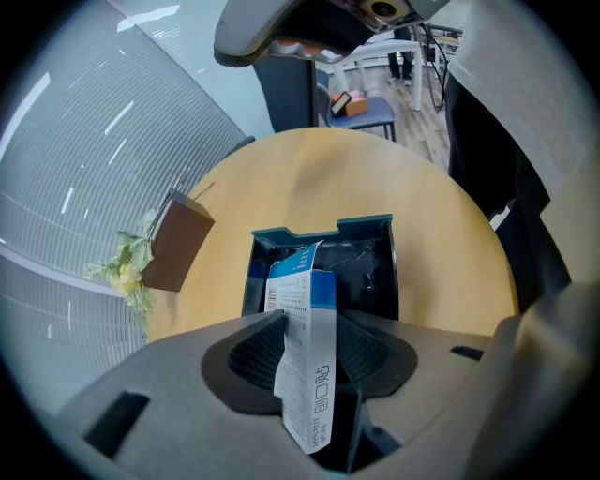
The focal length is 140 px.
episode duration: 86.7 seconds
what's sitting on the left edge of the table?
a brown container with flowers
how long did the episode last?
86.7 seconds
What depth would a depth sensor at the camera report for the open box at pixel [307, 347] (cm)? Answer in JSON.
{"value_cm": 7.7}
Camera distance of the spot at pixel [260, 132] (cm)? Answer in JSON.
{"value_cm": 89.8}
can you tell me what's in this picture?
a gripper is holding a white and blue box over a dark open bin on a round wooden table, with a brown container of flowers on the left and a chair and a person's legs in the background.
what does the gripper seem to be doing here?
moving a small box into or out of a bin
